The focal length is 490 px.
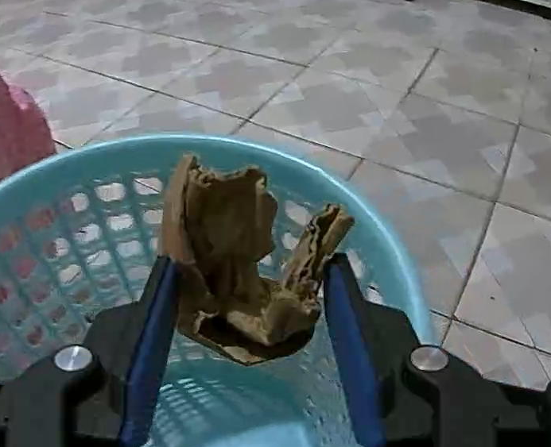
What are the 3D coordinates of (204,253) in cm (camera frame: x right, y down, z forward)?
(-1.7, 0.7, 11.5)

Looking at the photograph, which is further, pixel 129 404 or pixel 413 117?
pixel 413 117

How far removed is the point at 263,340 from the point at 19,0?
2524 millimetres

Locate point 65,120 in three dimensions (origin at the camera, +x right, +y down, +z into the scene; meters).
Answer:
(-0.556, -0.261, 1.194)

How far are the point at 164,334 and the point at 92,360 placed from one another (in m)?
0.022

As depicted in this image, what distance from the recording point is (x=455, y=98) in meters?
1.174

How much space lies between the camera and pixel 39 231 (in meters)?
0.262

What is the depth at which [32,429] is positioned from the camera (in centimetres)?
6.0

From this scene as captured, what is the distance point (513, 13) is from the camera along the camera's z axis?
1.556m

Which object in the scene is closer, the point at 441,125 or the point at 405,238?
the point at 405,238

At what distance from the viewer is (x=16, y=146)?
1.691ft

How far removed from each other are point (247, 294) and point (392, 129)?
1.039 metres

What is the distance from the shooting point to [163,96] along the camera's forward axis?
1.244 metres

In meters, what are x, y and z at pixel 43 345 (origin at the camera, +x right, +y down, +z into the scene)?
(-0.145, 0.083, 0.283)

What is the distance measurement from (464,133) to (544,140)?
206mm

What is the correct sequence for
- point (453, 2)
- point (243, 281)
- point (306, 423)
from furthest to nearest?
point (453, 2), point (306, 423), point (243, 281)

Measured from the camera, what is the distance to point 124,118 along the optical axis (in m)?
1.185

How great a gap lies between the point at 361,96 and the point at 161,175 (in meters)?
1.000

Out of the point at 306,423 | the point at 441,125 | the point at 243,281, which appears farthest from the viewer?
the point at 441,125

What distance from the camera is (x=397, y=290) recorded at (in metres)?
0.200

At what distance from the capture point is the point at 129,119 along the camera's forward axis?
1.177 meters

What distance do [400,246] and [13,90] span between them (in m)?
0.567

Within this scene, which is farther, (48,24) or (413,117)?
(48,24)
